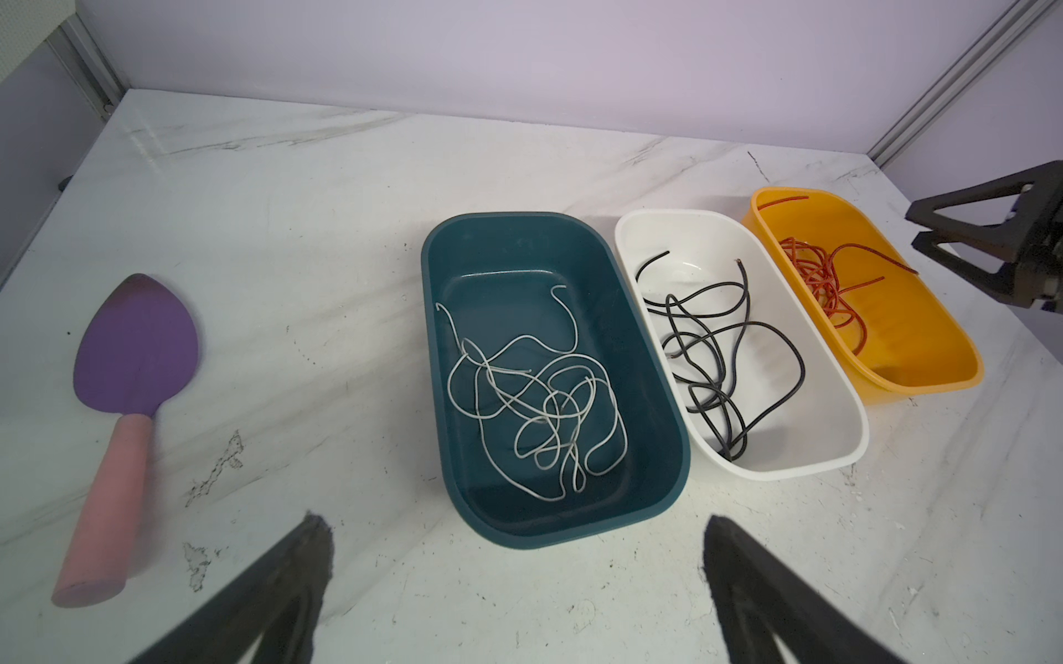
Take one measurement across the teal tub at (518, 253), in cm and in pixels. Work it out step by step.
Physical span ≈ 24.6 cm
Edge pixels: (534, 212), (575, 539)
Span in the image = √((575 − 534)² + (539 − 212)²) = 330 px
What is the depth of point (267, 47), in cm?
43.8
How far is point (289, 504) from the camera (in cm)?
24.7
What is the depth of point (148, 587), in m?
0.215
